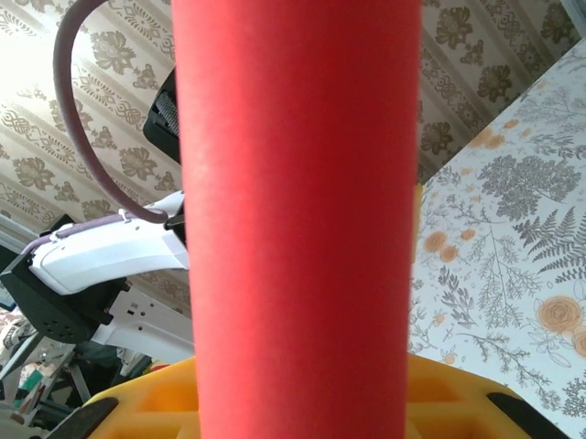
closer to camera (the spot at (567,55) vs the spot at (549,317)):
spot at (549,317)
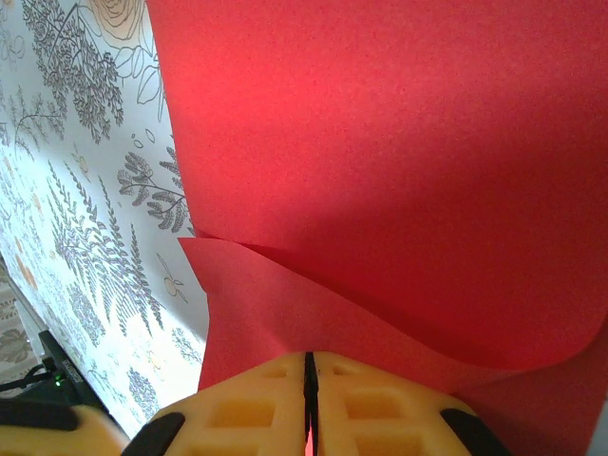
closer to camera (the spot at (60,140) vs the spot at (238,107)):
spot at (238,107)
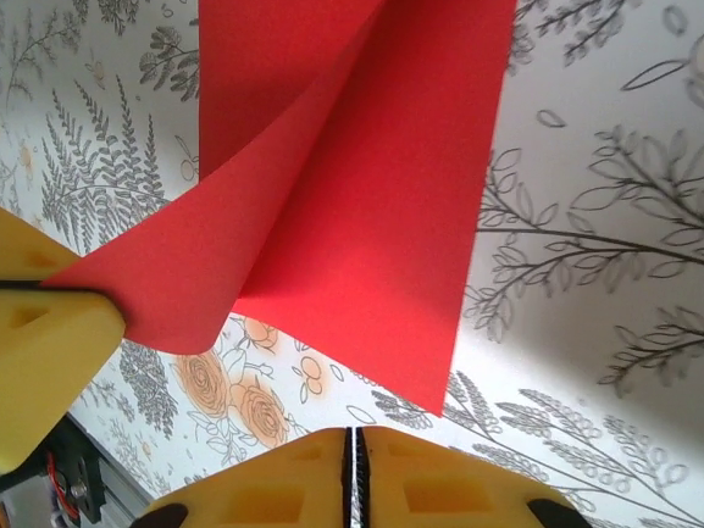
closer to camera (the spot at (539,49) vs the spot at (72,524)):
spot at (539,49)
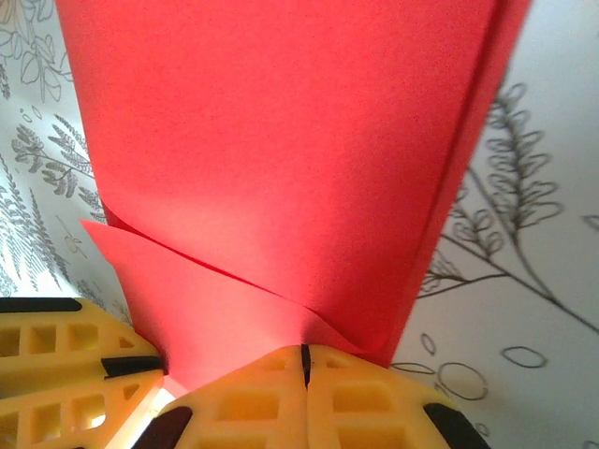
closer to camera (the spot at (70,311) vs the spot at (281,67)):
spot at (281,67)
